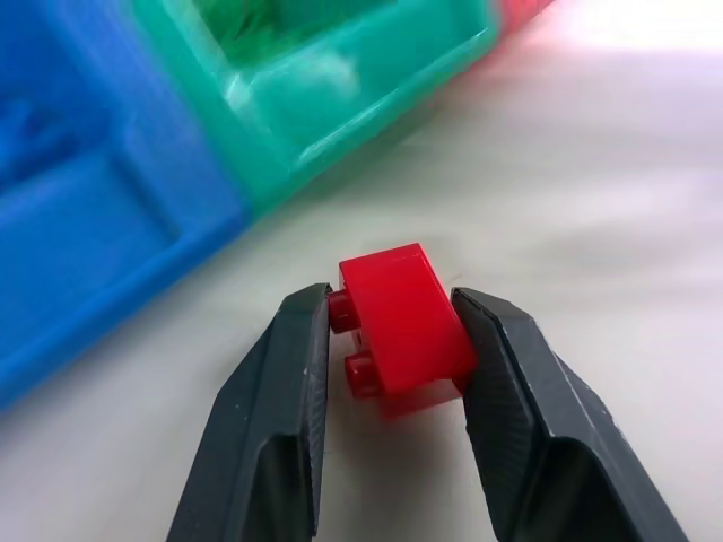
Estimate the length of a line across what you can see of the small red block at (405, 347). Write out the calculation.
True size ≈ 3.3 cm
Endpoints: (378, 253), (424, 408)
Apparent size = √((424 - 378)² + (408 - 253)²) = 162 px
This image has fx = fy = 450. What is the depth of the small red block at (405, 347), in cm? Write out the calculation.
Depth = focal length × true size / apparent size = 450 × 3.3 / 162 = 9.2 cm
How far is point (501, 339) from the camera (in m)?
0.072
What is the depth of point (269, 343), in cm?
7.0
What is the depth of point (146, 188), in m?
0.078
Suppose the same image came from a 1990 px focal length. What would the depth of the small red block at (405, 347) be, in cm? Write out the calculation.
Depth = focal length × true size / apparent size = 1990 × 3.3 / 162 = 40.5 cm
